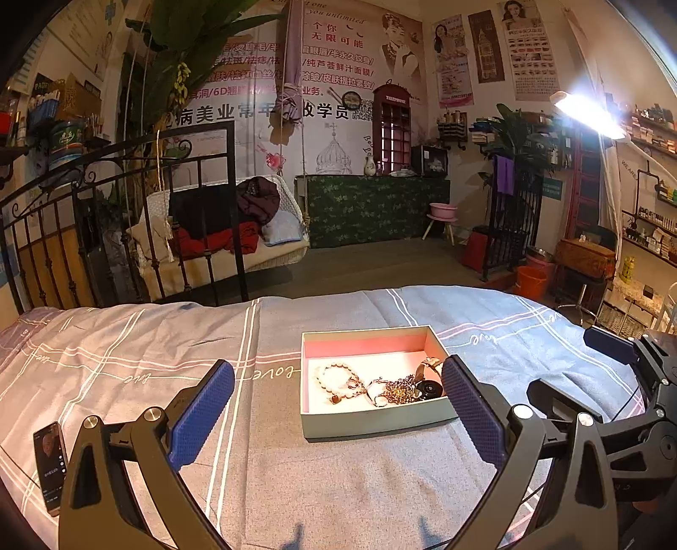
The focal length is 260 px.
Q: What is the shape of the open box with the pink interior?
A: The open box is rectangular.
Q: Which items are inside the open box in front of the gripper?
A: Several pieces of jewellery are inside the box.
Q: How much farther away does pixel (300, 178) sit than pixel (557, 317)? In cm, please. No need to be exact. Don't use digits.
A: two hundred seven centimetres
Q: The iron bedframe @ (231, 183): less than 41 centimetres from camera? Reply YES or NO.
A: NO
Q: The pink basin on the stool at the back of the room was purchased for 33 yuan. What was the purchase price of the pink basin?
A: 33 yuan
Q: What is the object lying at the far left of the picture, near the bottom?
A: It is a smartphone.
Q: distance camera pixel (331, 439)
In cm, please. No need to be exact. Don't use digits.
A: twenty-six centimetres
